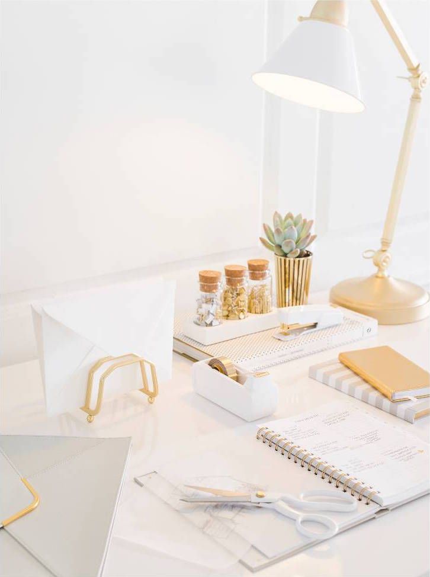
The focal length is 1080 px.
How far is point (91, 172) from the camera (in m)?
1.549
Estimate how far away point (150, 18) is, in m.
1.554
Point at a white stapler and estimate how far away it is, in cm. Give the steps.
Location: (306, 320)
Edge pixels: (273, 335), (341, 311)
Span in the image = √((341 - 273)² + (335 - 311)²) = 72 px
Actual span ≈ 10.3 cm
Depth = focal length × actual span / span in the image = 1080 × 10.3 / 72 = 154.5 cm
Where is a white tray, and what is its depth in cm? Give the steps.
Location: (231, 328)
Edge pixels: (186, 335), (278, 320)
Span in the image = √((278 - 186)² + (335 - 320)²) = 93 px
Actual span ≈ 13.3 cm
Depth = focal length × actual span / span in the image = 1080 × 13.3 / 93 = 154.5 cm
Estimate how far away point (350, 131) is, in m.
1.911
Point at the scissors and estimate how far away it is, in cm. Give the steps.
Location: (286, 506)
Edge pixels: (184, 496), (355, 509)
Span in the image = √((355 - 184)² + (509 - 496)²) = 171 px
Actual span ≈ 18.3 cm
Depth = focal length × actual span / span in the image = 1080 × 18.3 / 171 = 115.6 cm
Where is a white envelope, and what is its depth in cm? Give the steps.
Location: (103, 337)
Edge pixels: (41, 371), (174, 298)
Span in the image = √((174 - 41)² + (371 - 298)²) = 152 px
Actual span ≈ 18.6 cm
Depth = focal length × actual span / span in the image = 1080 × 18.6 / 152 = 132.2 cm
